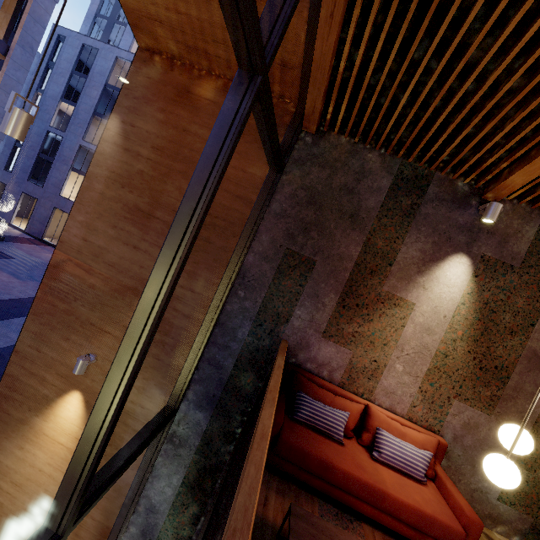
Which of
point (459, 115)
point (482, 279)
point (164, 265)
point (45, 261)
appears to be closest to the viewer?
point (164, 265)

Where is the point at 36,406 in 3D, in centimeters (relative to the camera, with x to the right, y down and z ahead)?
(-386, 225, 446)

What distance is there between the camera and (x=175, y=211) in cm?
423

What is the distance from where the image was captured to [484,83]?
2.67m

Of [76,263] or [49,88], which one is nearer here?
[76,263]

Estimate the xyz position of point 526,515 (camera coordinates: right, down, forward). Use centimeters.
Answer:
(342, 328, 361)

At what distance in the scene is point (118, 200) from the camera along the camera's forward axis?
4344 millimetres

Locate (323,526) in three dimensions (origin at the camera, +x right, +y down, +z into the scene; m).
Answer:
(0.44, 2.09, 2.21)

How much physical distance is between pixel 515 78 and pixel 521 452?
3.17m

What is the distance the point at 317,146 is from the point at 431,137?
1.50 m

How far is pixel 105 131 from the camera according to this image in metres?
4.39

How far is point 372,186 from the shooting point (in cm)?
389

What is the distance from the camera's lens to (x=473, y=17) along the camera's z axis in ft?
7.45

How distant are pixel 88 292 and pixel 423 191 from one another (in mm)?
5368

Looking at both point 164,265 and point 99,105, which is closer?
point 164,265

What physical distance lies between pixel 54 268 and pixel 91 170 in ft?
5.66

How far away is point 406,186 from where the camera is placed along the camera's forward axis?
12.6 feet

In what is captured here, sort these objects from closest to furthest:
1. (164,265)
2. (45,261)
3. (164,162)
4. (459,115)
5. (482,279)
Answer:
(164,265) < (459,115) < (482,279) < (164,162) < (45,261)

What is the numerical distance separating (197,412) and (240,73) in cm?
432

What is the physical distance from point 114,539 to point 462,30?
25.4 feet

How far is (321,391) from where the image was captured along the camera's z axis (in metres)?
3.54

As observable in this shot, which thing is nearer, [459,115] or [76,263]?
[459,115]

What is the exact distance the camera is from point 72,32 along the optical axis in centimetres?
2731
